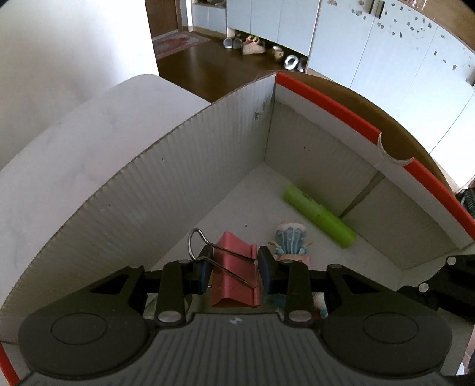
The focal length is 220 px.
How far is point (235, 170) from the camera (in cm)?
20.7
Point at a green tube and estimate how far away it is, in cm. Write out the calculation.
Position in the image: (324, 219)
Endpoints: (313, 223), (325, 208)
Size in pixels = √((325 − 313)² + (223 − 208)²) = 19 px
Real size ≈ 1.9 cm
Depth = focal length × real size ÷ size in pixels = 220 × 1.9 ÷ 19 = 22.0 cm
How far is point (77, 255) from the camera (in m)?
0.107
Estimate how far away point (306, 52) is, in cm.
144.0
